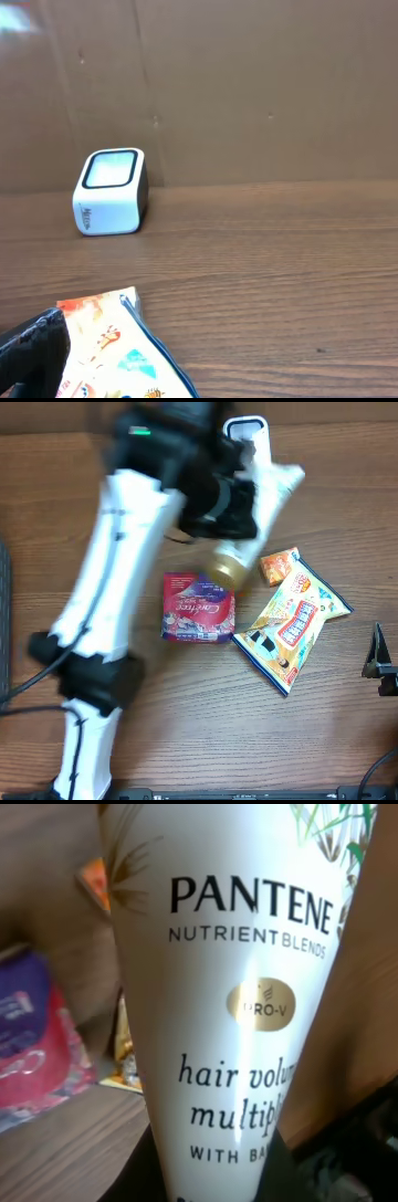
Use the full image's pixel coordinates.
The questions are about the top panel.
For the fingertips to be even with the white scanner at [111, 191], the arm must advance 37.3 cm.
To grasp the white scanner at [111, 191], the jaws have to slide left.
